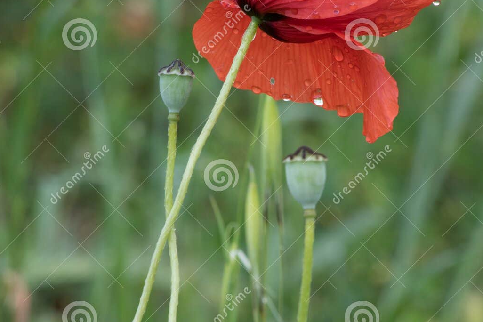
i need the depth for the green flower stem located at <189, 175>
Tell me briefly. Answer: I'd say 216 mm.
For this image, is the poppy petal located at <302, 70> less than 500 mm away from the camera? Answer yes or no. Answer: yes
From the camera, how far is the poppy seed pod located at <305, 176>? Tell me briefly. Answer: The depth is 250 mm.
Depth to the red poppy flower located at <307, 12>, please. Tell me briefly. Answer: 254 mm.
